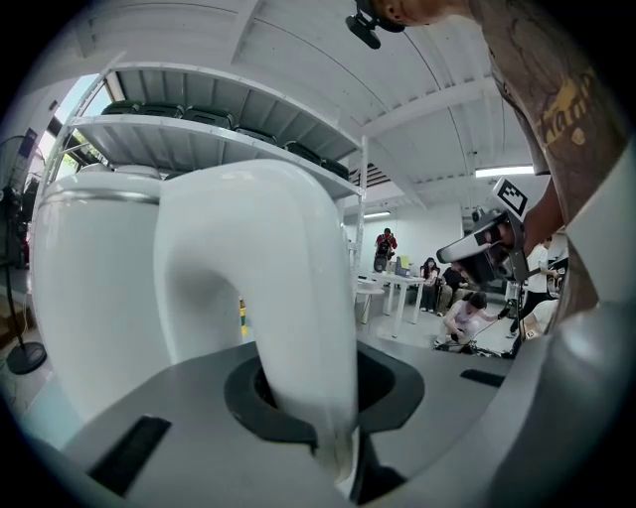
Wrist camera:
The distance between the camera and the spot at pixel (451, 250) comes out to 0.19 m.
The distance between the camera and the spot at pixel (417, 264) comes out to 3.84 m.
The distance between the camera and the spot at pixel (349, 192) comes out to 1.11 m.
